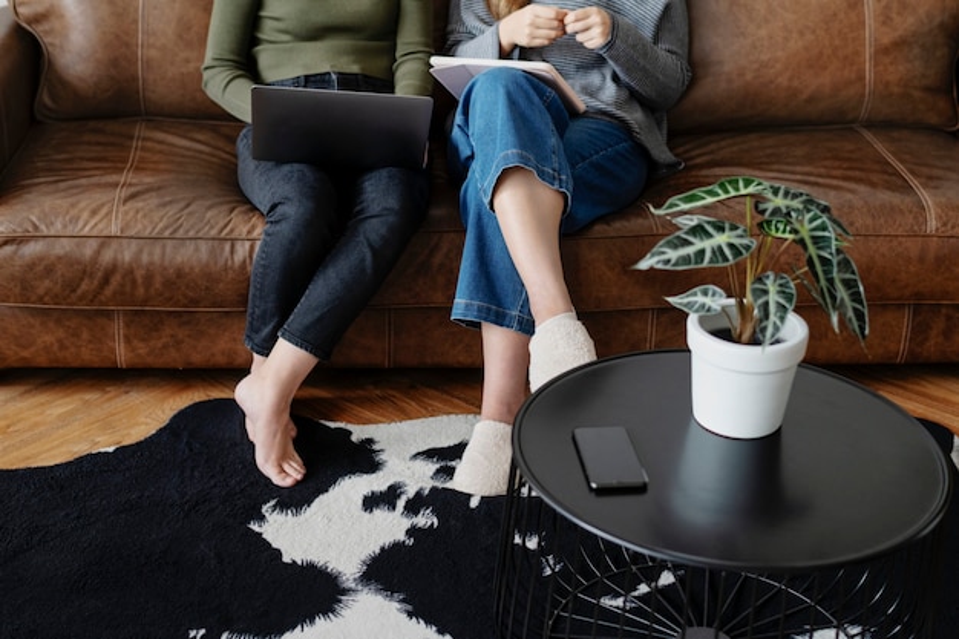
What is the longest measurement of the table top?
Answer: Physically, the table top is about 0.57m in length.
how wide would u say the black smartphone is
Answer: The physical width of the black smartphone comes out to 0.08m.
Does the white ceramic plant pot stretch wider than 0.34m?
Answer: No
